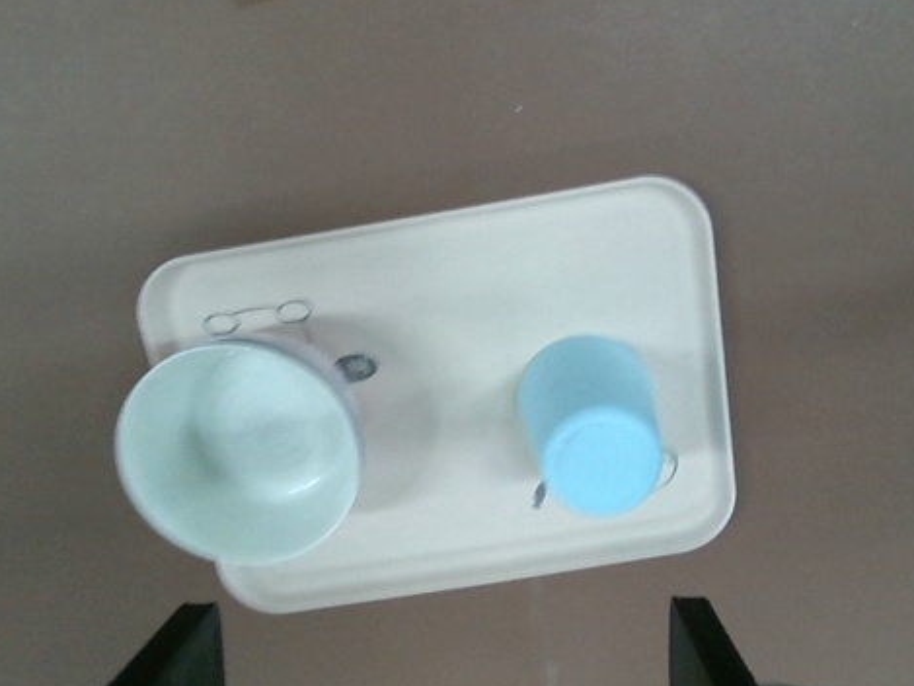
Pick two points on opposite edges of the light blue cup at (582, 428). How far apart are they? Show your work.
Real size ≈ 5.9 cm
Opposite edges: (529, 439), (654, 414)
Size in pixels = √((654 − 529)² + (439 − 414)²) = 127 px
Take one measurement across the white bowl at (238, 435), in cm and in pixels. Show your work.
Real size ≈ 12.0 cm
Opposite edges: (115, 452), (361, 452)
Size in pixels = 361 − 115 = 246 px
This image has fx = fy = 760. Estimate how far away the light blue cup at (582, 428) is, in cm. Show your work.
Distance = focal length × real size ÷ size in pixels = 760 × 5.9 ÷ 127 = 35.3 cm
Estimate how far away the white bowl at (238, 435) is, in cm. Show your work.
Distance = focal length × real size ÷ size in pixels = 760 × 12.0 ÷ 246 = 37.1 cm
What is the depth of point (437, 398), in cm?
42.3
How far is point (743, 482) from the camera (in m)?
0.441
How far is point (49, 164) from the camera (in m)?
0.385
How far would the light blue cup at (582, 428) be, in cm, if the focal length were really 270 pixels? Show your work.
Distance = focal length × real size ÷ size in pixels = 270 × 5.9 ÷ 127 = 12.5 cm
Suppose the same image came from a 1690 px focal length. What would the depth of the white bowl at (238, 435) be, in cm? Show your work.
Distance = focal length × real size ÷ size in pixels = 1690 × 12.0 ÷ 246 = 82.4 cm
